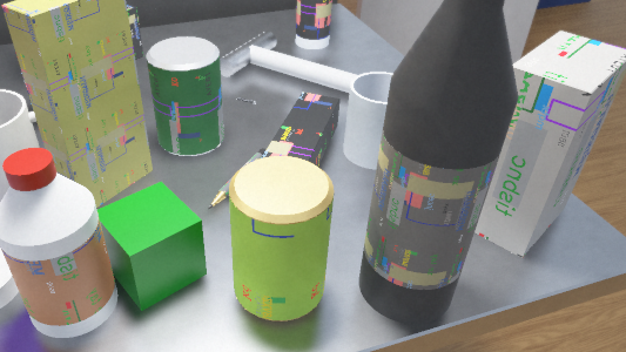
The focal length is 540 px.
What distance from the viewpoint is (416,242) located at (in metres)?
0.375

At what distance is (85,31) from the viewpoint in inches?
16.71

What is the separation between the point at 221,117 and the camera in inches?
23.01

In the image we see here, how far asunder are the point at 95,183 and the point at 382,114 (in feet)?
0.932

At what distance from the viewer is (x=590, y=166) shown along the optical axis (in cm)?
191.2

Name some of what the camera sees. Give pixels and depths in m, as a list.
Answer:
- bottle [54,246]: 0.340 m
- box [550,135]: 0.424 m

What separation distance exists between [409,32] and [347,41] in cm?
142.3

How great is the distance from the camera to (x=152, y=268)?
1.319 ft

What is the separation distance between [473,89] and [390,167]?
0.075 meters

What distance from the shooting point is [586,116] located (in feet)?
1.367

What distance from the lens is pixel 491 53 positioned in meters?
0.307

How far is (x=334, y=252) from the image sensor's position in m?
0.482

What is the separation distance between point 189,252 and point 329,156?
22.4 cm

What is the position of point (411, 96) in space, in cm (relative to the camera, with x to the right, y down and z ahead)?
(5.7, -4.6, 32.3)

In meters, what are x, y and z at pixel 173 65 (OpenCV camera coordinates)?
(-0.136, -0.107, 0.515)
